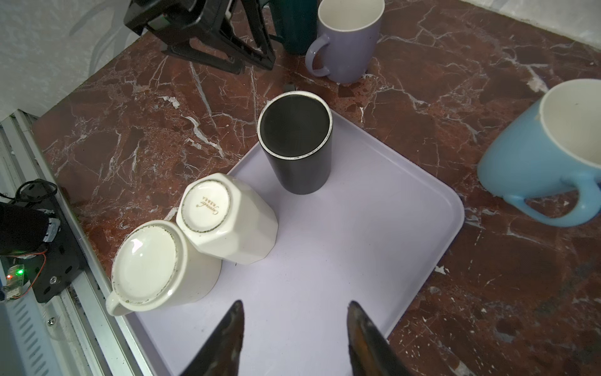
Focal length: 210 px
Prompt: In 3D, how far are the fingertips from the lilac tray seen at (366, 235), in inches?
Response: Distance is 7.6 inches.

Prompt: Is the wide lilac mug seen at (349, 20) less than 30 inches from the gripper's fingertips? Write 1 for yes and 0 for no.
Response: 1

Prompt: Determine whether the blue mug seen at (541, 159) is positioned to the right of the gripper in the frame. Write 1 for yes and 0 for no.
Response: 1

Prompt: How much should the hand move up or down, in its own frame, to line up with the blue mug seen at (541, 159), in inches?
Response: The gripper should go 1.1 inches up.

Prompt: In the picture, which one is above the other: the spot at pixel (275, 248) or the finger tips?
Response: In the picture, the spot at pixel (275, 248) is above the finger tips.

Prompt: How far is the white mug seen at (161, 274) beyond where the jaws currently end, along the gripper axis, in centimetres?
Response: Close to 8.3 centimetres.

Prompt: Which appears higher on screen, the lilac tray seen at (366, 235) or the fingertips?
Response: The lilac tray seen at (366, 235) is higher in the picture.

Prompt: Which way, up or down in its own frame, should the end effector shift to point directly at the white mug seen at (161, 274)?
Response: It's down in the gripper's frame.

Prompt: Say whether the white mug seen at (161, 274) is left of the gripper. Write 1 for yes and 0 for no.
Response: 1

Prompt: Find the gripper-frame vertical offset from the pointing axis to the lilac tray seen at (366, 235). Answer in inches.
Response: Move 3.1 inches down.

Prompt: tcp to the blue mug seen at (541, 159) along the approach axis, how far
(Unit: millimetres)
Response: 116 millimetres in the pointing direction.

